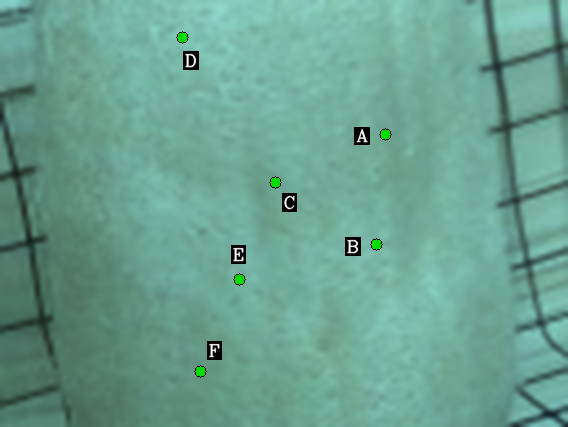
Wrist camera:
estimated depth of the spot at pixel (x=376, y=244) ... 11.1 centimetres
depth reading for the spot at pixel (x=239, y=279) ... 11.1 centimetres
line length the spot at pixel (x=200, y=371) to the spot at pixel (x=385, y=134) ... 3.5 centimetres
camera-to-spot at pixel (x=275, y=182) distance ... 11.0 centimetres
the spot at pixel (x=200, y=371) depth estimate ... 11.1 centimetres
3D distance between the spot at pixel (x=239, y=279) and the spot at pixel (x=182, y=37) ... 2.8 centimetres
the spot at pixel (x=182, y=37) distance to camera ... 10.9 centimetres
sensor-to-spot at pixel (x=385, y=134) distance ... 11.3 centimetres
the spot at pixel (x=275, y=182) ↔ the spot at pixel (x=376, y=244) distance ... 1.4 centimetres
